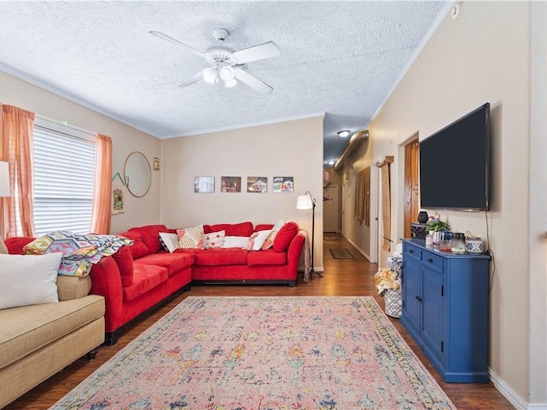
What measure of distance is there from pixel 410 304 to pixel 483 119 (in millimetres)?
1725

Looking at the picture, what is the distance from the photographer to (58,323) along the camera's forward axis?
190 centimetres

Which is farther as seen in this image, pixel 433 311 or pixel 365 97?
pixel 365 97

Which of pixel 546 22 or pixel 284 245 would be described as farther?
pixel 284 245

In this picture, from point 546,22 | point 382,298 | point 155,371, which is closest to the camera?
point 546,22

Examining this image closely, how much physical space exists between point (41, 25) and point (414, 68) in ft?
11.8

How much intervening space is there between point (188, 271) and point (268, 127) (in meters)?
2.91

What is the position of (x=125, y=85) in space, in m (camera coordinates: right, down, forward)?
(-1.72, -1.40, 3.23)

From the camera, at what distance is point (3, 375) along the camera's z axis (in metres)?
1.58

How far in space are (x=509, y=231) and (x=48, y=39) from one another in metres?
3.75

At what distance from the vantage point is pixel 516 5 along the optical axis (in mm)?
1578

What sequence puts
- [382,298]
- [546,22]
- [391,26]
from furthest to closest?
[382,298] → [391,26] → [546,22]

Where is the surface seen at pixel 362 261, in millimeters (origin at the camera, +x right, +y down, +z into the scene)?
(1938, 1218, 5784)

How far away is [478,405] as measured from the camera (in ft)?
5.33

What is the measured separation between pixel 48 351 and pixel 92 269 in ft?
2.23

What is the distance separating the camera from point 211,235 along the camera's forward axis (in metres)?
4.70

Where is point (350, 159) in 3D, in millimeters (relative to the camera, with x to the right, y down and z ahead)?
(2541, -1508, 8832)

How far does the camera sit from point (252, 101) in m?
4.07

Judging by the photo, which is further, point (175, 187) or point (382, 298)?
point (175, 187)

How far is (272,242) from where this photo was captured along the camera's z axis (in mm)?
4372

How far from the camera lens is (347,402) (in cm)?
166

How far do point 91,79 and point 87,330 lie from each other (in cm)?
254

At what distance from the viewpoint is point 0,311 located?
1947mm
